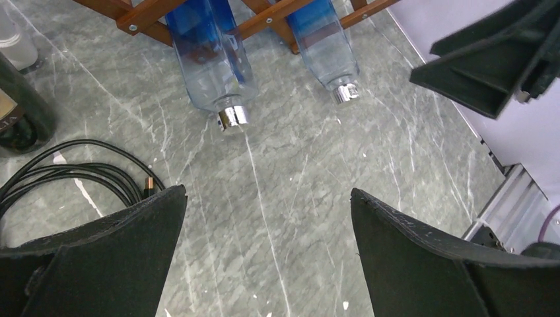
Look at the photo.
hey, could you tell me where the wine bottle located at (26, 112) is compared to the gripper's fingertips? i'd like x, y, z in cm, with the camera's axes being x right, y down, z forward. (-22.0, -6.0, 10.2)
